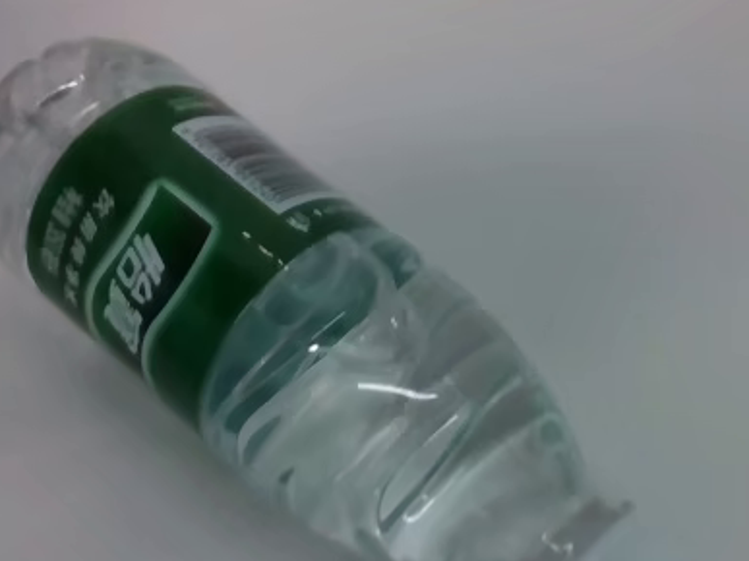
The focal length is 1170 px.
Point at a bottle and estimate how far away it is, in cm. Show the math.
Location: (333, 366)
Edges: (233, 467), (416, 252)
Size in the image = sqrt((416 - 233)^2 + (467 - 252)^2) = 282 px
True size: about 5.8 cm
Distance from the camera = focal length * true size / size in the image = 1170 * 5.8 / 282 = 24.1 cm
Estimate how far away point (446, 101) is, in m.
0.33
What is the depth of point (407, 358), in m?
0.23
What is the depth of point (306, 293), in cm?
22.5
